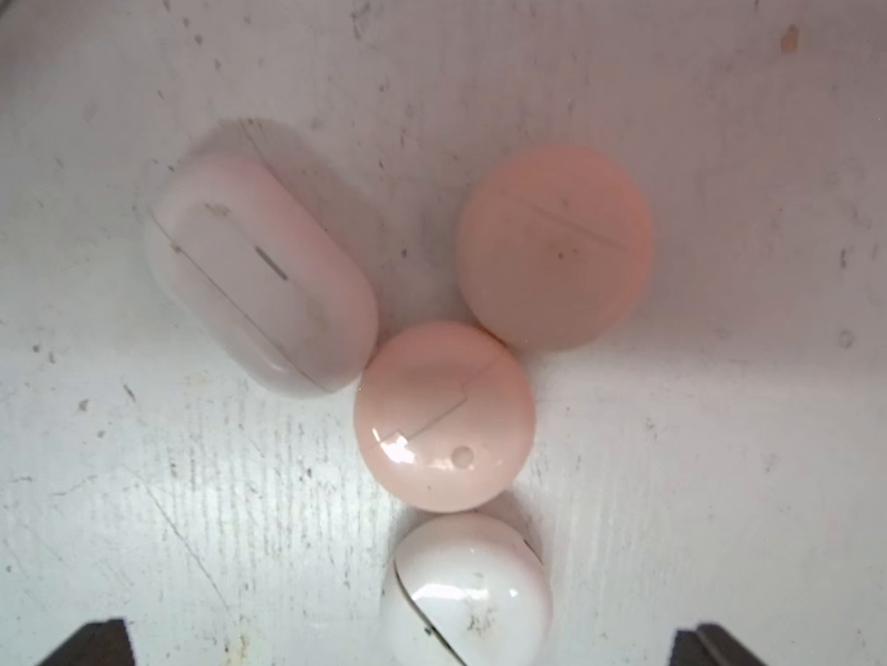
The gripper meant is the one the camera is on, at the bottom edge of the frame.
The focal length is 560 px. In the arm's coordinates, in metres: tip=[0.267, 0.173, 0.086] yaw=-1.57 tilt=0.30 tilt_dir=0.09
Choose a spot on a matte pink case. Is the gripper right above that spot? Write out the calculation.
Matte pink case: pixel (557, 247)
Spot straight below the gripper: (421, 503)
Offset right in the picture ≈ 0.032 m
Offset up in the picture ≈ 0.064 m
Picture right, in the arm's axes = (cos(yaw), sin(yaw)) = (cos(-1.57), sin(-1.57)) = (0.001, -1.000)
Picture up, in the arm's axes = (-sin(yaw), cos(yaw)) = (1.000, 0.001)
Move = offset right × picture right + offset up × picture up = 0.032 × (0.001, -1.000) + 0.064 × (1.000, 0.001) = (0.064, -0.032) m
Goal = tip + move = (0.267, 0.173) + (0.064, -0.032) = (0.331, 0.141) m
Length of the move = √(0.064² + (-0.032)²) = 0.072 m
Lined up (within 0.02 m)? 0.072 ≥ 0.02, so no
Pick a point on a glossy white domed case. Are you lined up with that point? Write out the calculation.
Glossy white domed case: pixel (470, 603)
Spot straight below the gripper: (421, 503)
Offset right in the picture ≈ 0.013 m
Offset up in the picture ≈ -0.027 m
Picture right, in the arm's axes = (cos(yaw), sin(yaw)) = (cos(-1.57), sin(-1.57)) = (0.001, -1.000)
Picture up, in the arm's axes = (-sin(yaw), cos(yaw)) = (1.000, 0.001)
Move = offset right × picture right + offset up × picture up = 0.013 × (0.001, -1.000) + (-0.027) × (1.000, 0.001) = (-0.027, -0.013) m
Goal = tip + move = (0.267, 0.173) + (-0.027, -0.013) = (0.240, 0.160) m
Length of the move = √((-0.027)² + (-0.013)²) = 0.030 m
Lined up (within 0.02 m)? 0.030 ≥ 0.02, so no
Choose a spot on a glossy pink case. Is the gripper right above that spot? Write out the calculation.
Glossy pink case: pixel (444, 417)
Spot straight below the gripper: (421, 503)
Offset right in the picture ≈ 0.005 m
Offset up in the picture ≈ 0.023 m
Picture right, in the arm's axes = (cos(yaw), sin(yaw)) = (cos(-1.57), sin(-1.57)) = (0.001, -1.000)
Picture up, in the arm's axes = (-sin(yaw), cos(yaw)) = (1.000, 0.001)
Move = offset right × picture right + offset up × picture up = 0.005 × (0.001, -1.000) + 0.023 × (1.000, 0.001) = (0.023, -0.005) m
Goal = tip + move = (0.267, 0.173) + (0.023, -0.005) = (0.290, 0.168) m
Length of the move = √(0.023² + (-0.005)²) = 0.024 m
Lined up (within 0.02 m)? 0.024 ≥ 0.02, so no
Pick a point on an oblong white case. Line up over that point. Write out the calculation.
Oblong white case: pixel (262, 274)
Spot straight below the gripper: (421, 503)
Offset right in the picture ≈ -0.040 m
Offset up in the picture ≈ 0.057 m
Picture right, in the arm's axes = (cos(yaw), sin(yaw)) = (cos(-1.57), sin(-1.57)) = (0.001, -1.000)
Picture up, in the arm's axes = (-sin(yaw), cos(yaw)) = (1.000, 0.001)
Move = offset right × picture right + offset up × picture up = -0.040 × (0.001, -1.000) + 0.057 × (1.000, 0.001) = (0.057, 0.040) m
Goal = tip + move = (0.267, 0.173) + (0.057, 0.040) = (0.324, 0.213) m
Length of the move = √(0.057² + 0.040²) = 0.070 m
Lined up before the move (within 0.02 m)? 0.070 ≥ 0.02, so no
